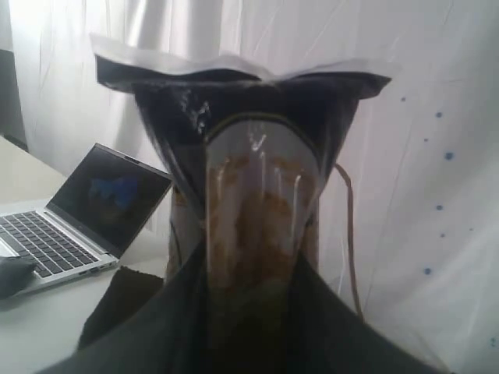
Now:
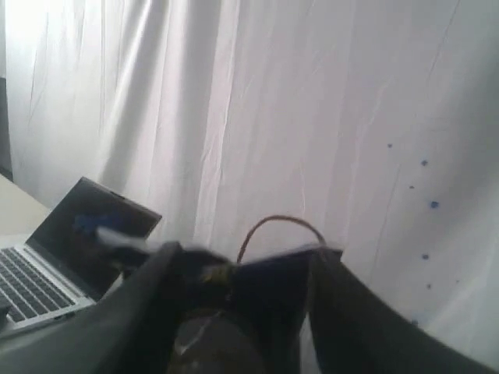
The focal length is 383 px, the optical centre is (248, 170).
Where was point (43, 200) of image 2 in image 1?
[58, 168]
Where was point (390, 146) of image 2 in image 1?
[403, 99]
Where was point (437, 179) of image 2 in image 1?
[451, 130]
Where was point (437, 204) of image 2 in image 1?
[451, 156]
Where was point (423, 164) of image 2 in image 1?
[438, 115]
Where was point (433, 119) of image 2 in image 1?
[448, 69]
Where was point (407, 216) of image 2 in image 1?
[420, 168]
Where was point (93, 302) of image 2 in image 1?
[115, 259]
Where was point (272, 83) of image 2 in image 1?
[284, 40]
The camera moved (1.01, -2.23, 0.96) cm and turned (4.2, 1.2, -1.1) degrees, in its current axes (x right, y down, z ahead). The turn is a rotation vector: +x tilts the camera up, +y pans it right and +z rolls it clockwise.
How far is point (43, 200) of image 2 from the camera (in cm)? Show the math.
In image 1: (58, 168)
Lens distortion: small
Corrected for the turn = (58, 168) rotated by (-4.2, -1.2, 1.1) degrees = (47, 192)
Parallax in y = 192 − 200 = -8 px, too small to triangulate
Estimated depth ≈ 137.0 cm
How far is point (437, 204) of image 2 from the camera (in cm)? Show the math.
In image 1: (451, 156)
Lens distortion: small
Corrected for the turn = (451, 156) rotated by (-4.2, -1.2, 1.1) degrees = (441, 188)
Parallax in y = 188 − 204 = -16 px
Pixels from centre = 188 − 170 = 18 px
Depth = (focal length × move down − pixels from centre × move ahead) ÷ parallax = (383 × (-2.23) − 18 × 0.96) ÷ (-16) = (-854.09 − 17.28) ÷ (-16) = -871.37 ÷ (-16) = 54.5 cm
